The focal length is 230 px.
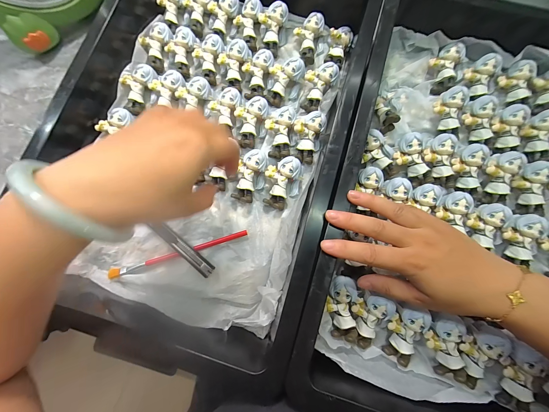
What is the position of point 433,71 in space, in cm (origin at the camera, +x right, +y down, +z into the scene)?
(21.1, -17.8, 30.7)

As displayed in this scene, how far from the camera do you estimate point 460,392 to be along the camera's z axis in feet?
0.76

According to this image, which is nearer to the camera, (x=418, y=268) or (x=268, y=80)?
(x=418, y=268)

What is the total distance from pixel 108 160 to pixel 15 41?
1.312 ft

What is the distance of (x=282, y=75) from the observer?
0.29m

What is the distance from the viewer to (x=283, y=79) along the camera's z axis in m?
0.29

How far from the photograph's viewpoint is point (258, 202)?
0.945ft

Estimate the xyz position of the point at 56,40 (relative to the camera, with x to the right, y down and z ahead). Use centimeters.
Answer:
(-32.8, -24.9, 34.9)

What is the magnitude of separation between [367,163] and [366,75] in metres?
0.10

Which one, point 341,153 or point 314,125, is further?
point 314,125

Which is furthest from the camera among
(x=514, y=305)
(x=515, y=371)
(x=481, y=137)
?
(x=481, y=137)

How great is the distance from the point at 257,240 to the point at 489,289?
206mm

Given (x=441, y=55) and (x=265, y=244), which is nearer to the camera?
(x=265, y=244)

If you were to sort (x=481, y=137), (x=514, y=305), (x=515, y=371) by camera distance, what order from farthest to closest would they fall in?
(x=481, y=137) → (x=515, y=371) → (x=514, y=305)

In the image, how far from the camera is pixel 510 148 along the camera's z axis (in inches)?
10.86

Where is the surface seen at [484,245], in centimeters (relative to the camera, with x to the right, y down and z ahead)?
(23.3, 4.4, 25.8)

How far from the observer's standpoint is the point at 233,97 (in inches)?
11.08

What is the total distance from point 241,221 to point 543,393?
35.3 centimetres

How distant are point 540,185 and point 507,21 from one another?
216mm

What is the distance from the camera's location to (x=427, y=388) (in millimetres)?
228

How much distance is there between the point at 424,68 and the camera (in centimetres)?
30.7

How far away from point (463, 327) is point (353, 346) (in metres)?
0.11

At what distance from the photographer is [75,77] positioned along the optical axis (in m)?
0.25
